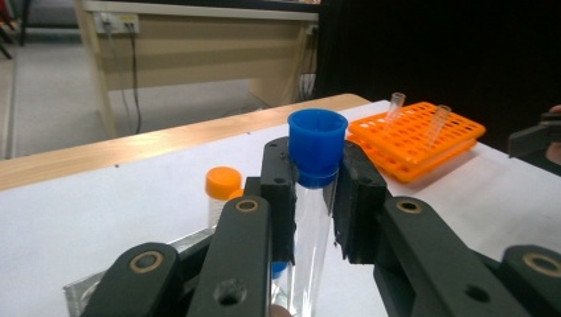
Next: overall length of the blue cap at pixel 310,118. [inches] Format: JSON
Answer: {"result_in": 1.1}
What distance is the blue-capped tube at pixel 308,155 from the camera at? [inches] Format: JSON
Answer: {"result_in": 3.6}
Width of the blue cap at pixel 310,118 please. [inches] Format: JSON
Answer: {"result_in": 0.7}
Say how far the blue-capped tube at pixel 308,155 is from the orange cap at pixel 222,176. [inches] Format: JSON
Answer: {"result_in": 3.5}
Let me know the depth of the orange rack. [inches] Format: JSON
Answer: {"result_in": 15.7}
